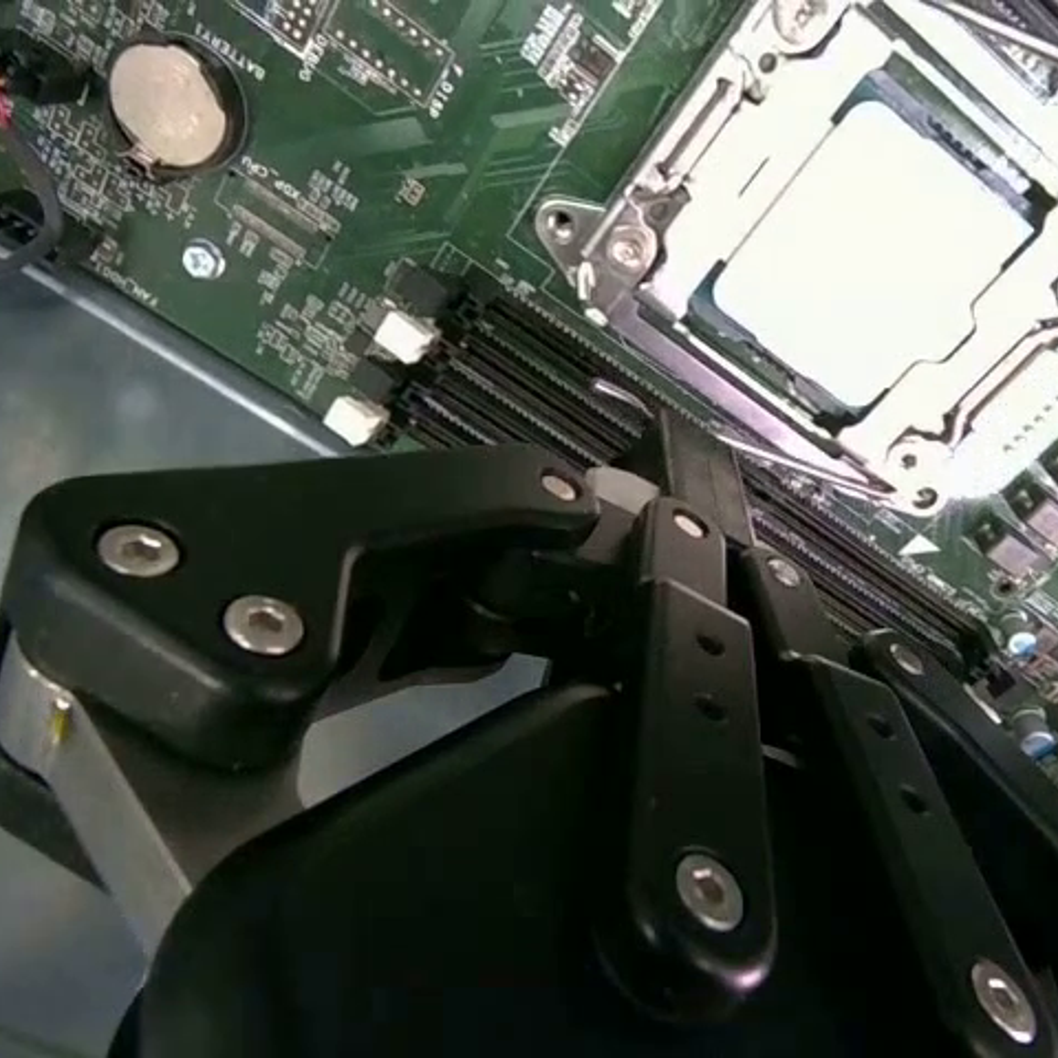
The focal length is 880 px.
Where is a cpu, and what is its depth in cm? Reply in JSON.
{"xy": [873, 252], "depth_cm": 15.5}
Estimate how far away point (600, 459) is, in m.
0.19
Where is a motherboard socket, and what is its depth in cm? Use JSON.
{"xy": [675, 166], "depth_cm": 15.1}
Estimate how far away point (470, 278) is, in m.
0.16
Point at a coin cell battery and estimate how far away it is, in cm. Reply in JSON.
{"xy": [170, 106], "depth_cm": 15.0}
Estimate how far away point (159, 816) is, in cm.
6.8
